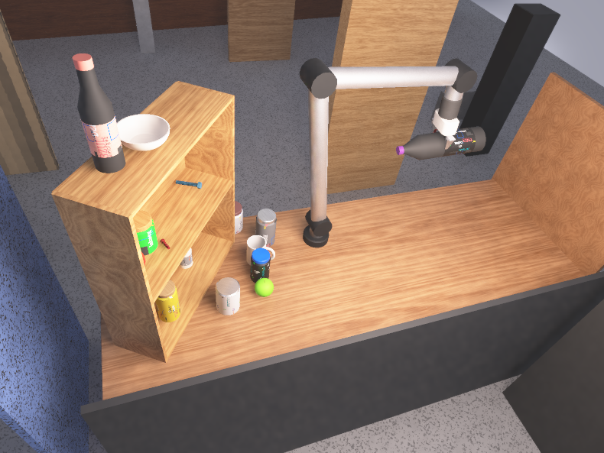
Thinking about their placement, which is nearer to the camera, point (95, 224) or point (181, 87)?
point (95, 224)

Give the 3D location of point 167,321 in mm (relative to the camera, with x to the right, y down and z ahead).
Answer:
(-409, 290, 1290)

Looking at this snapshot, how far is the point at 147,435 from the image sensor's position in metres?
1.142

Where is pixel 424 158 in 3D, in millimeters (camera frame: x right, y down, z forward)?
(429, -238, 1483)

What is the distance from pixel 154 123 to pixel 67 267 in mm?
1558

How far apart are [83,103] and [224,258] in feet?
2.665

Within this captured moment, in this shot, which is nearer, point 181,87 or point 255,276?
point 181,87

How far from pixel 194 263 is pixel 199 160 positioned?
1.205 feet

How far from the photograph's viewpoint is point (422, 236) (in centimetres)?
169.5

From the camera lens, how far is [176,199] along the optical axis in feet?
4.124

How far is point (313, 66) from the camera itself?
109.1 cm

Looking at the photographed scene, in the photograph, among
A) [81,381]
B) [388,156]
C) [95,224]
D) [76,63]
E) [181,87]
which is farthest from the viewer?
[388,156]

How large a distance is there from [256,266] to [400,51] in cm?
147.9

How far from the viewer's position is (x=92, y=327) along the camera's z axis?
197.9 centimetres

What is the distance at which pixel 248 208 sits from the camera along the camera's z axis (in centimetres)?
263.5

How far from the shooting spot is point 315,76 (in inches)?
42.21

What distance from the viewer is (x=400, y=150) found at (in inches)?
57.71
